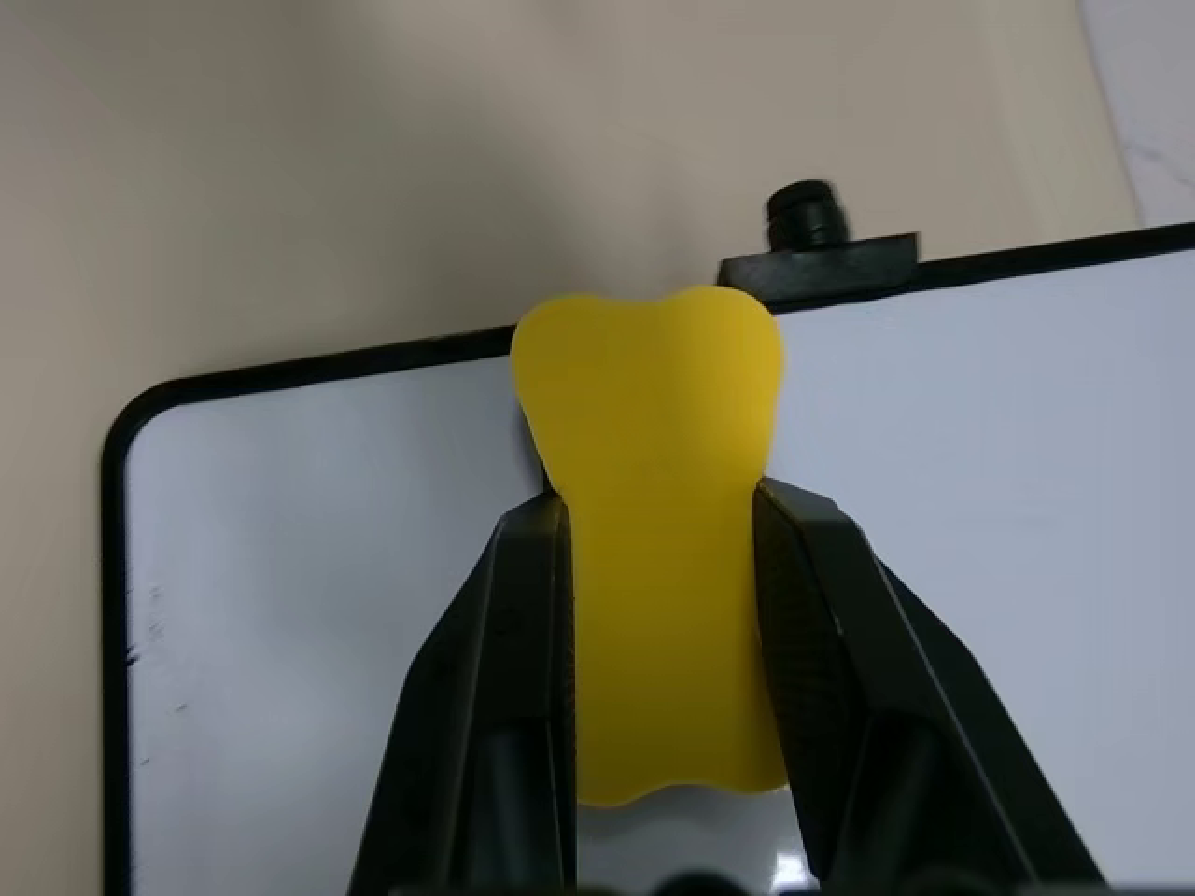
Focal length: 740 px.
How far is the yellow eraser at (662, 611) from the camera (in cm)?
9.4
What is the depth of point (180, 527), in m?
0.10
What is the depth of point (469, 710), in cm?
6.3
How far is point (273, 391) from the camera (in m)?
0.11
